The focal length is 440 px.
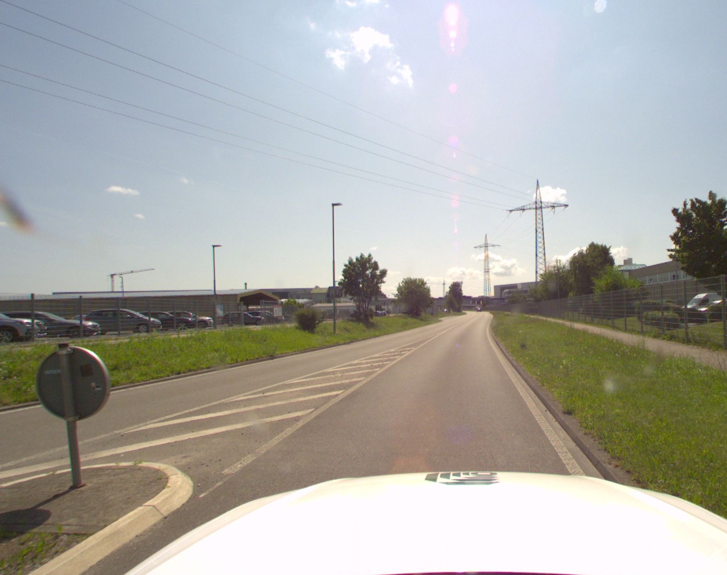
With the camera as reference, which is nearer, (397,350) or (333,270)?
(397,350)

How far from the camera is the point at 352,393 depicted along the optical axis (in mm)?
8373

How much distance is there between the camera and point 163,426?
22.1 feet

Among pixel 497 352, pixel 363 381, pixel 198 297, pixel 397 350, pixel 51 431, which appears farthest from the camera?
pixel 198 297

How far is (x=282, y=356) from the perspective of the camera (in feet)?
54.8

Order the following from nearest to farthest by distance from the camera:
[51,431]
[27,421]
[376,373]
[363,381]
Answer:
[51,431] → [27,421] → [363,381] → [376,373]

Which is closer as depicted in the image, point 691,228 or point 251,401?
point 251,401

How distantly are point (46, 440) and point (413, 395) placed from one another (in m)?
5.02

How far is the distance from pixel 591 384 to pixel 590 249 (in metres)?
51.2

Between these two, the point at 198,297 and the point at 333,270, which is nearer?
the point at 333,270

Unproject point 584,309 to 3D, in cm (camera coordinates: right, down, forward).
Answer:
(1598, 155, 2940)

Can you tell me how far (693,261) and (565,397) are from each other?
2569 cm

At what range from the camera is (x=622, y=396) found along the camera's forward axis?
5.71 meters

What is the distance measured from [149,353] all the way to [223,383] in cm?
362

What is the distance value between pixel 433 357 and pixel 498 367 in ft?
11.6

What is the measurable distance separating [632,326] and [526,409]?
15.8 m

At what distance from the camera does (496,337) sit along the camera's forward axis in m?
20.3

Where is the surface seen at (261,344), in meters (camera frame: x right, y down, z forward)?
(-3.80, 2.23, 18.41)

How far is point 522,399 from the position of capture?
689 centimetres

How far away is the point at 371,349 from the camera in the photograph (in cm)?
1908

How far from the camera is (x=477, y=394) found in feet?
24.7

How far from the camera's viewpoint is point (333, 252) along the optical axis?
28396 mm

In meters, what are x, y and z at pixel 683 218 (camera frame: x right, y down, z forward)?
(20.89, -4.54, 25.43)
